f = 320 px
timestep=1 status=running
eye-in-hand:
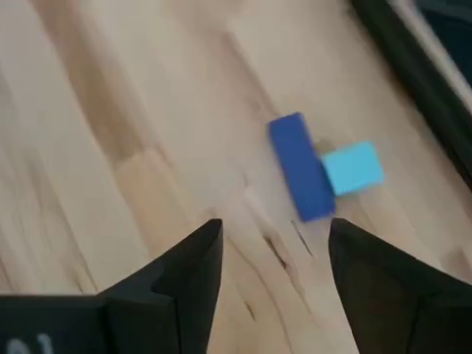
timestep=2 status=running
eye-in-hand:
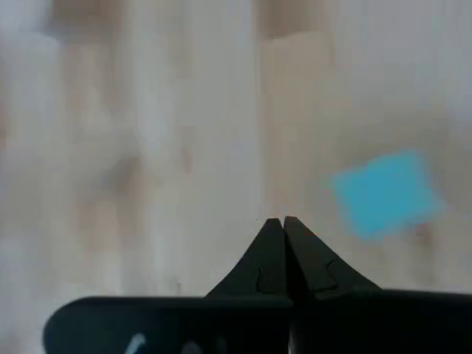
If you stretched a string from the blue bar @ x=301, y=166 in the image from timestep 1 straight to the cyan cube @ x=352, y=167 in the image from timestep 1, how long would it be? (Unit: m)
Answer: 0.036
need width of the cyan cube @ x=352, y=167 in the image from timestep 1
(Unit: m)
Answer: 0.039
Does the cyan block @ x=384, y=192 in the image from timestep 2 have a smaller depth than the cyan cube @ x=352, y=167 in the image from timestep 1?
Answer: Yes
